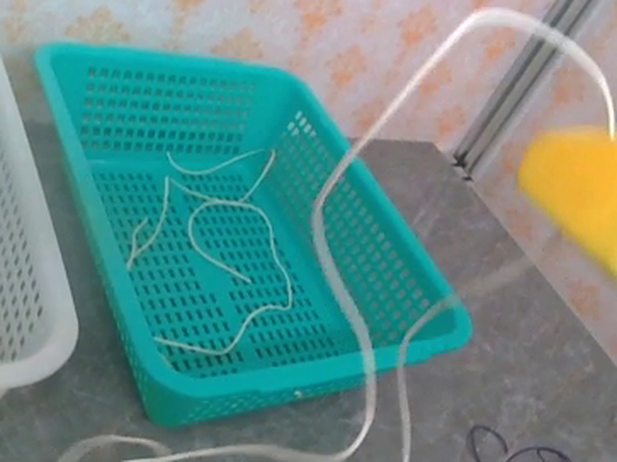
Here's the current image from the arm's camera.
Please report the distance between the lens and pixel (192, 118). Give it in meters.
0.656 meters
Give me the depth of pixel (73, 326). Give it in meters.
0.364 meters
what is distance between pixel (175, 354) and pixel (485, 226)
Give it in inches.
18.6 inches
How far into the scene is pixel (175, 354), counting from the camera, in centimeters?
50.1 centimeters
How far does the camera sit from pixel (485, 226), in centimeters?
83.3 centimeters
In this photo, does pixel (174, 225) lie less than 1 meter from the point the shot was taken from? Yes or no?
yes
